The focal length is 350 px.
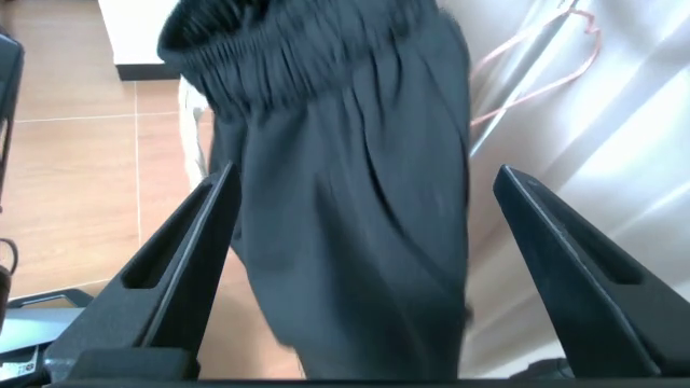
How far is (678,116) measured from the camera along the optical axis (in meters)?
0.440

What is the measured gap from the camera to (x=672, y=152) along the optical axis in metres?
0.452

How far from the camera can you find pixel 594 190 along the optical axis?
0.549 metres

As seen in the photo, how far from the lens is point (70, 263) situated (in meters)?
1.121

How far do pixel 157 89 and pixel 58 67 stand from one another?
0.455 m

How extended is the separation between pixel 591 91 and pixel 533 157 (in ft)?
0.486

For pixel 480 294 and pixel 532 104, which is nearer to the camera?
pixel 532 104

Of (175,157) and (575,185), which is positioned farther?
(175,157)

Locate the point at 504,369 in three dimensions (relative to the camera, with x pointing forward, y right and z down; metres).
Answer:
(0.838, 0.395, 0.425)

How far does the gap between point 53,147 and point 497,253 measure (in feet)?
5.387

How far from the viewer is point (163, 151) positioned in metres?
1.489

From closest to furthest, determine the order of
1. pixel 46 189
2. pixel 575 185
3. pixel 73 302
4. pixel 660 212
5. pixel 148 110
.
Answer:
pixel 660 212 → pixel 575 185 → pixel 73 302 → pixel 46 189 → pixel 148 110

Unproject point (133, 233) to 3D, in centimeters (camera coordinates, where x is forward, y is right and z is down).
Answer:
(123.7, -75.1, 13.8)

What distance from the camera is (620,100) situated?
1.612 ft

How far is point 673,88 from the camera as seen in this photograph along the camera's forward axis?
0.440 metres

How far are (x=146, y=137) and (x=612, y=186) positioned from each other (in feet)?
5.341

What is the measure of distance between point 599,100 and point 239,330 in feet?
3.633

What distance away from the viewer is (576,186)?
573 millimetres

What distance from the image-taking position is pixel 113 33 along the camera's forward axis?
1553 millimetres

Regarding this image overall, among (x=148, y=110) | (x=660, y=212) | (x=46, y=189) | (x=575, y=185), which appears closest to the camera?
(x=660, y=212)

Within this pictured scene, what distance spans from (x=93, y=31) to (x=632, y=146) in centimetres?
236.5

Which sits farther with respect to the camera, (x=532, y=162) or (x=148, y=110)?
(x=148, y=110)

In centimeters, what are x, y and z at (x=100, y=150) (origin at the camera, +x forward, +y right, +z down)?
(141.3, -99.3, -18.4)
